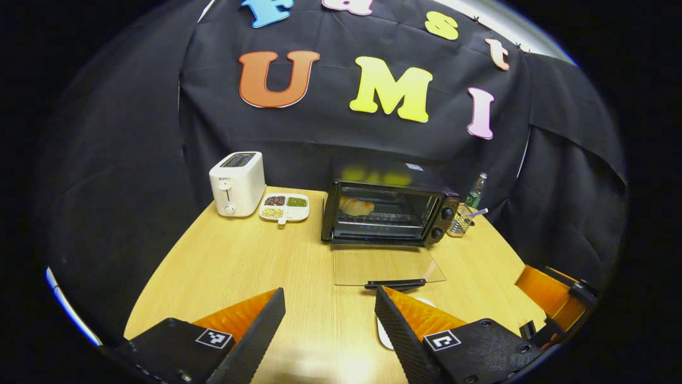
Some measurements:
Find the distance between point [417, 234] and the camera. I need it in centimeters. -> Approximately 50.9 cm
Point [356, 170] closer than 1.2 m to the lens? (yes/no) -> Yes
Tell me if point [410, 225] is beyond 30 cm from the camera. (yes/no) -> Yes
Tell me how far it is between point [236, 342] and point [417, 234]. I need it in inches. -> Approximately 20.5 in
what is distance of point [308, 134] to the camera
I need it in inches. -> Approximately 29.5 in
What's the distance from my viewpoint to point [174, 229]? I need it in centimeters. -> Approximately 61.6 cm
